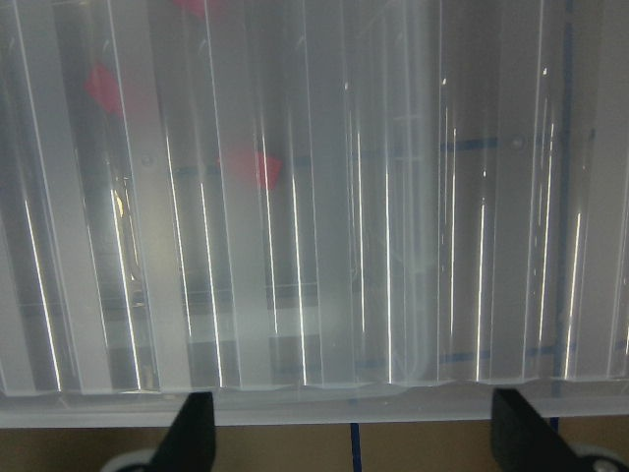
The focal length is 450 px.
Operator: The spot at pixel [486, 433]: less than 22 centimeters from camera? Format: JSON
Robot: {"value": false}
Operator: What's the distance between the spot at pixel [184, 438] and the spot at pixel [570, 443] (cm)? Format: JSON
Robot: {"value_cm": 56.8}
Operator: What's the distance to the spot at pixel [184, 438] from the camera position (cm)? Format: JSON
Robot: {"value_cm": 11.7}
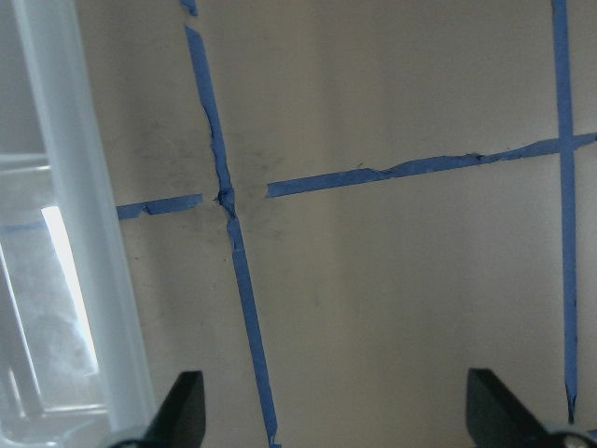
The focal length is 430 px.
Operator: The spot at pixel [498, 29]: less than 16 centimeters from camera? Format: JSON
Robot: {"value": false}
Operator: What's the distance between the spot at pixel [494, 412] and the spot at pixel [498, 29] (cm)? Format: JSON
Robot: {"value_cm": 25.0}
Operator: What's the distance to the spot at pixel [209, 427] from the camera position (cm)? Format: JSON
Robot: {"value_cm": 34.5}
